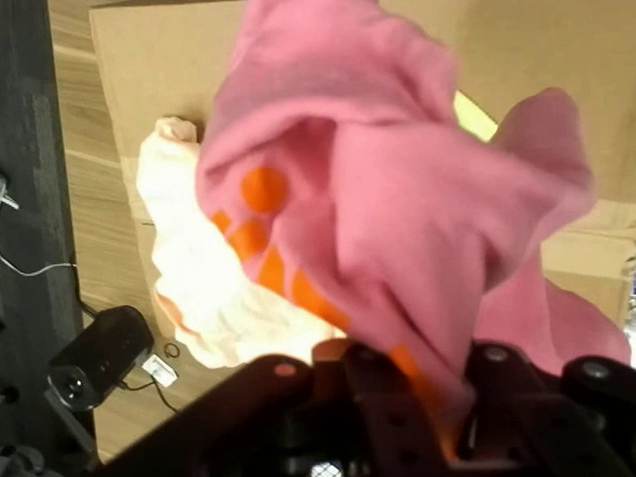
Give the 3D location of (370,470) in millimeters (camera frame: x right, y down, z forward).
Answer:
(8, 34, 87)

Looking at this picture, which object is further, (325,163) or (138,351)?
(138,351)

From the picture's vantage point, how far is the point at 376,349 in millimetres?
127

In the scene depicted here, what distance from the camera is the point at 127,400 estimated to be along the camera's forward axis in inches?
48.45

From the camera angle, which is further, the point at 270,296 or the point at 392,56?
the point at 270,296

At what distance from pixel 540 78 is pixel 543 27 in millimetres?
35

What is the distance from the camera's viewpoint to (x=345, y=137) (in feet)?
0.445

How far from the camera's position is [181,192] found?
0.527m

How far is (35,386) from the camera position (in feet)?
9.327

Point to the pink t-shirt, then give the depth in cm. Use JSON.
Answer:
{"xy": [411, 180], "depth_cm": 13.4}

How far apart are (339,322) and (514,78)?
1.192 ft

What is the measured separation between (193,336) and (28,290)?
2.186 m

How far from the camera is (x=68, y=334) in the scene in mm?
2553

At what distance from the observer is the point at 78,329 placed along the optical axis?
99.08 inches

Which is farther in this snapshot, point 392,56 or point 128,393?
point 128,393

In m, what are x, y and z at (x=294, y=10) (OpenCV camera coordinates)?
(-0.006, -0.054, 0.143)

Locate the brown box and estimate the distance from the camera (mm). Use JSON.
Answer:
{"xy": [573, 42], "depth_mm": 418}

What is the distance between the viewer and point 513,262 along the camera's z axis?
137 mm

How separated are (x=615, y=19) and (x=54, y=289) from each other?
2.434 m
